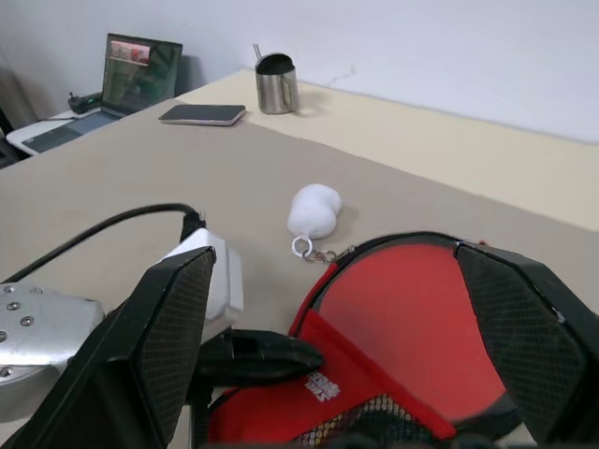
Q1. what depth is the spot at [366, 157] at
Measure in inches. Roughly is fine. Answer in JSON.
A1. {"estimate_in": 20}

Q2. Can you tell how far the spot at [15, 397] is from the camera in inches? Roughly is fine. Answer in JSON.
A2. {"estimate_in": 6}

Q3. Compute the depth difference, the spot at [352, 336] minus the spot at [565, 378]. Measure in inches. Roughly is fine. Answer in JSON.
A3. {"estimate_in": 8}

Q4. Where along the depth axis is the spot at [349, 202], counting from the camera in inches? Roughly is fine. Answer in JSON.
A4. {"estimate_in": 16}

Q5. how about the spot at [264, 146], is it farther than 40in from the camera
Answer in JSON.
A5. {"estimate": false}

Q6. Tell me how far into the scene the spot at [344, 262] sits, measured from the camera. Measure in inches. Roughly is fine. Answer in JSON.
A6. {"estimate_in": 13}

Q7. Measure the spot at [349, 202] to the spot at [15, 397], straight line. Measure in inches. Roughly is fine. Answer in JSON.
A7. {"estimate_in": 13}

